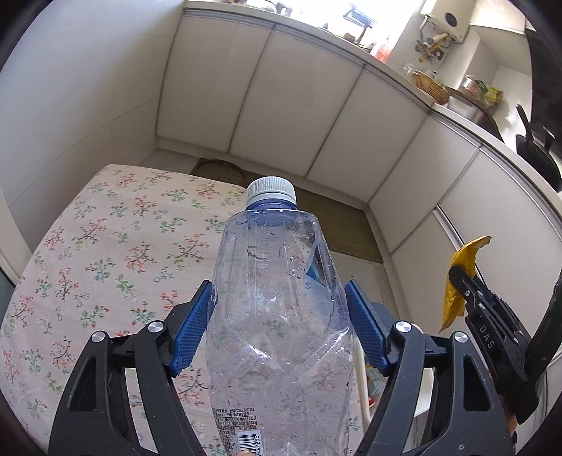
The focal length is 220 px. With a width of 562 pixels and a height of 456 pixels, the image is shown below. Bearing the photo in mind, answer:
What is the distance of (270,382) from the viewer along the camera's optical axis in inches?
2.71

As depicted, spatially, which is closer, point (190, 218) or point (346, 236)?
point (190, 218)

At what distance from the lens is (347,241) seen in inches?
38.82

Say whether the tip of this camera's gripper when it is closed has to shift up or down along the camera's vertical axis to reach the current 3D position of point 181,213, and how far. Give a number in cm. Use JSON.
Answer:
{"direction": "up", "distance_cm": 6.6}

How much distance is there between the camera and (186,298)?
0.294 meters

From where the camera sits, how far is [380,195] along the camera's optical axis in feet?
3.503

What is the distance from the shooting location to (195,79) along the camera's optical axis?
699mm

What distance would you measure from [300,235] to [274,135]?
2.970 ft

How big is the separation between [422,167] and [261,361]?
39.95 inches

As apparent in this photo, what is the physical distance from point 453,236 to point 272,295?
78.0 centimetres

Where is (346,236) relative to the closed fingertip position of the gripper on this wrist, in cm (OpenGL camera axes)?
(31.3, 0.2, -87.6)

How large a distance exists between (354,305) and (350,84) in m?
0.933

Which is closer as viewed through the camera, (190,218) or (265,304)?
(265,304)

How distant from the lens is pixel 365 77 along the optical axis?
0.691m

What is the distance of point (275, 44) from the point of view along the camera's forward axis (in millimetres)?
612

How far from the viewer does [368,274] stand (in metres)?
0.888

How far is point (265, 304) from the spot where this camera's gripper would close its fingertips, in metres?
0.046

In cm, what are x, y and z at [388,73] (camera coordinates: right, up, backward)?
(45.6, 66.1, -65.3)

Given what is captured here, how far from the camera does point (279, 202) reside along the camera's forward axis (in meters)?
0.122

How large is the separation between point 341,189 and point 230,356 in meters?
1.125

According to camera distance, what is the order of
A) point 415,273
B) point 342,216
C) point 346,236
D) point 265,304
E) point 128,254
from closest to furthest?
point 265,304 < point 128,254 < point 415,273 < point 346,236 < point 342,216

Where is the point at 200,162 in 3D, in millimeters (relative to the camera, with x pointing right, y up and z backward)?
(-398, 335, -983)

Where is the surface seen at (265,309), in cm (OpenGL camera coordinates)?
(-0.6, -3.3, -8.4)

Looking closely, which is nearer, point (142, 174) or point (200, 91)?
point (142, 174)

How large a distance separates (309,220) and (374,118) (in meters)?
0.956

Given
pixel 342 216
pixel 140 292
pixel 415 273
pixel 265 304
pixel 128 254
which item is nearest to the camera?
pixel 265 304

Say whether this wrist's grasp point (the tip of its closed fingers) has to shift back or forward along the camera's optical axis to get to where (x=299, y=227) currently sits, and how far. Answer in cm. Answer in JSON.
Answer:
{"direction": "back", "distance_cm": 1.9}
